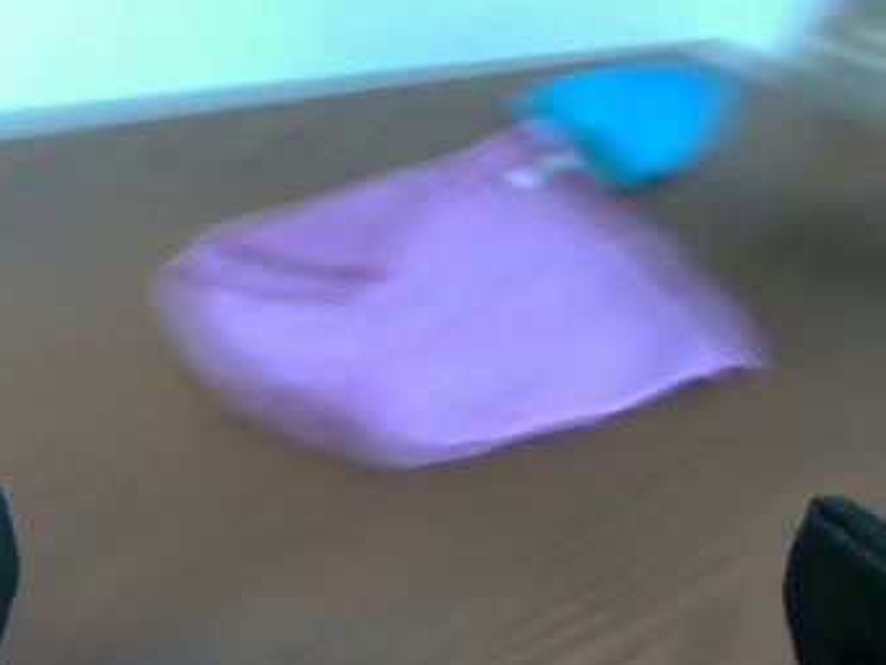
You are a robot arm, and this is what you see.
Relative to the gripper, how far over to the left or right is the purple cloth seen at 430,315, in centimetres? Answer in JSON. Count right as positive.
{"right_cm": 2.0}
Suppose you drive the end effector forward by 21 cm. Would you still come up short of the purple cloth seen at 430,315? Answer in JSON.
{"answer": true}
